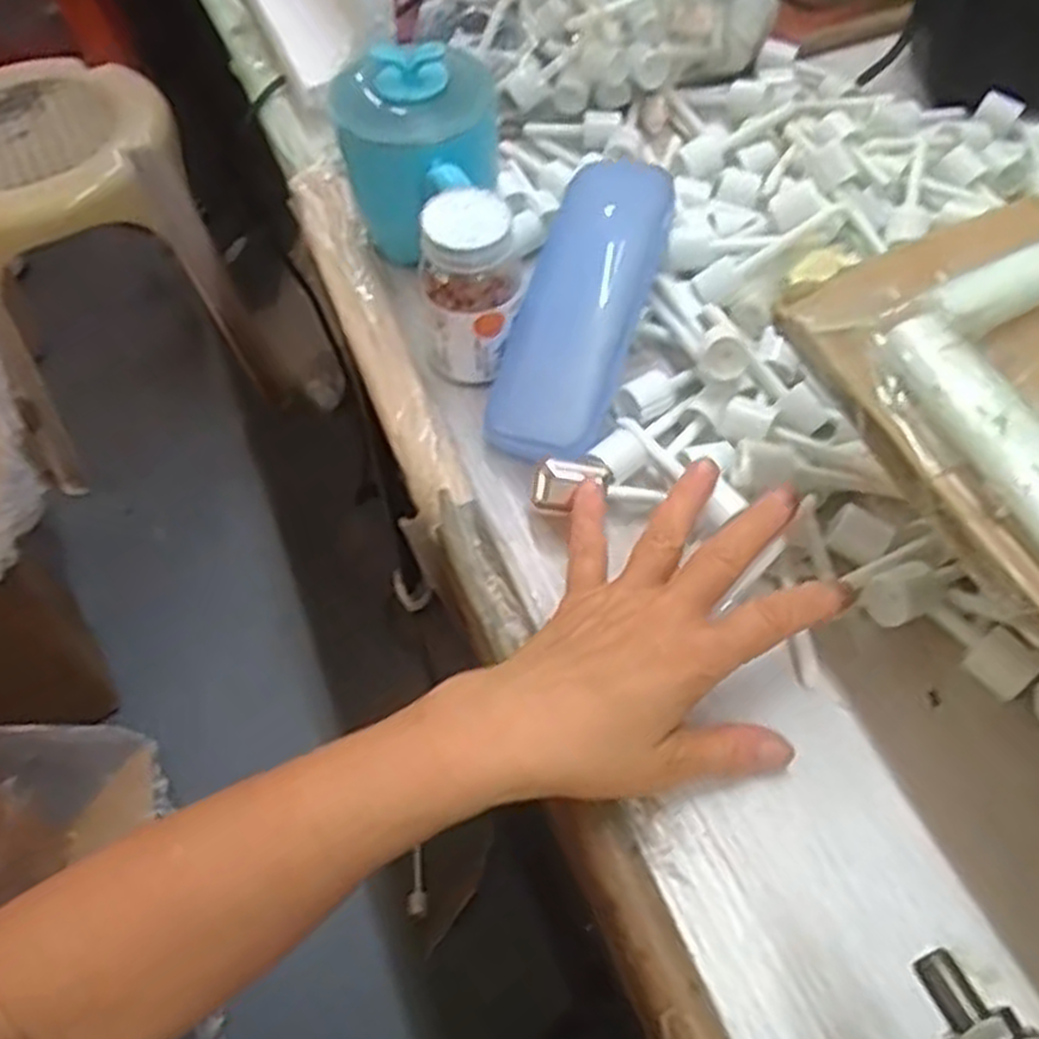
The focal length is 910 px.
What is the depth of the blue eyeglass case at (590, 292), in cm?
42.9
